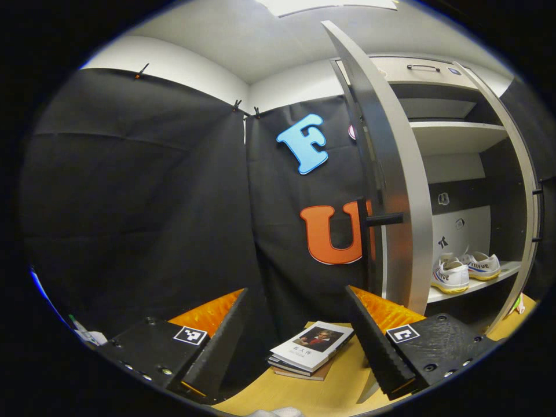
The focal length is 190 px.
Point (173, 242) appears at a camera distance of 57.8 cm.
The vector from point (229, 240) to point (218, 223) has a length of 9.6 cm.
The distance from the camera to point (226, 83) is 124.2 cm.
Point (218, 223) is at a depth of 75.6 cm.
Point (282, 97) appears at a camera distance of 130.1 cm.
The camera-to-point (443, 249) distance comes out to 43.1 cm.
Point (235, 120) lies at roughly 89.6 cm from the camera.
